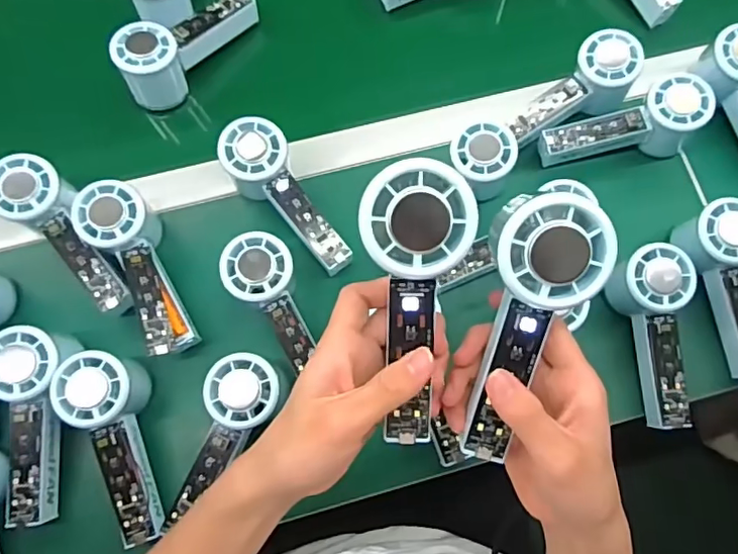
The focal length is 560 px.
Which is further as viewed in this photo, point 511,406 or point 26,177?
point 26,177

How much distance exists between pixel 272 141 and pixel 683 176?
1.312 ft

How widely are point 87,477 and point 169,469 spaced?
0.060 m

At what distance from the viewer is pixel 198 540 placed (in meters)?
0.315

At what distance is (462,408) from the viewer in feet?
1.065

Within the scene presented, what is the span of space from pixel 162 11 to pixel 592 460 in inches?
21.95

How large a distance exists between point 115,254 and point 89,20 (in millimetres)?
459

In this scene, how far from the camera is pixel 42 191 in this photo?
0.488 metres

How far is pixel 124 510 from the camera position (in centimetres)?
43.0

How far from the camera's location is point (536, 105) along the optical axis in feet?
1.757

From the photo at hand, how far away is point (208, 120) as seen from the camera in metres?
0.641

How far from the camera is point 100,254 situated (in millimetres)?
491

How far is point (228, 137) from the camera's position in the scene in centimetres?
49.4

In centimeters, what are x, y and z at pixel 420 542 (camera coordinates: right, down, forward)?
(4.9, 25.3, 52.2)

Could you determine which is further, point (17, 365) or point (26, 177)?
point (26, 177)

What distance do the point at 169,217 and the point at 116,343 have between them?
124mm

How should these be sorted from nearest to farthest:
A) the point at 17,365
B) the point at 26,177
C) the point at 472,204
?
the point at 472,204, the point at 17,365, the point at 26,177

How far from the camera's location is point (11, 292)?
0.516 meters

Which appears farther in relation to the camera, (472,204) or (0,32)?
(0,32)

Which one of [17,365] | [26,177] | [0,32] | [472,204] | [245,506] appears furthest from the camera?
[0,32]

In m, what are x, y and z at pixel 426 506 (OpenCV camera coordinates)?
(0.065, 0.259, 0.617)

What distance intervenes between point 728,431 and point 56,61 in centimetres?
134.0

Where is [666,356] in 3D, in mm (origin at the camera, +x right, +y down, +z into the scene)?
(250, 67, 456)
